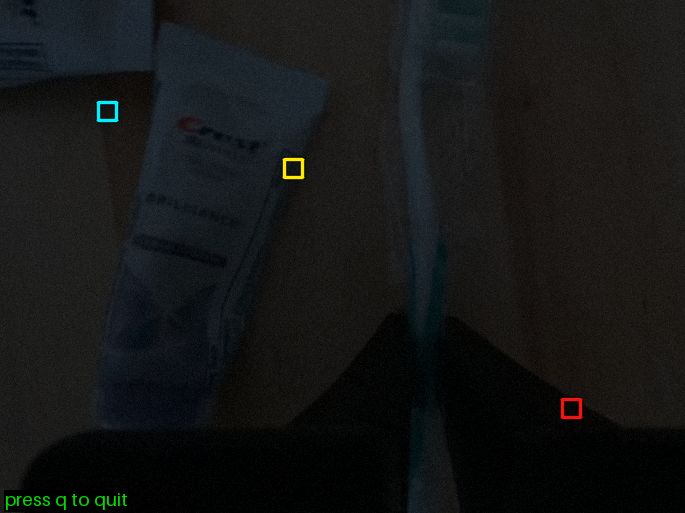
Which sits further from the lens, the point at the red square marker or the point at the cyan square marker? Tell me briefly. I'd go with the point at the cyan square marker.
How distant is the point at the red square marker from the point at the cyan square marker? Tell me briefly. It comes to 11.6cm.
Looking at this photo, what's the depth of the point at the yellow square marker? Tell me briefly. 10.7cm from the camera.
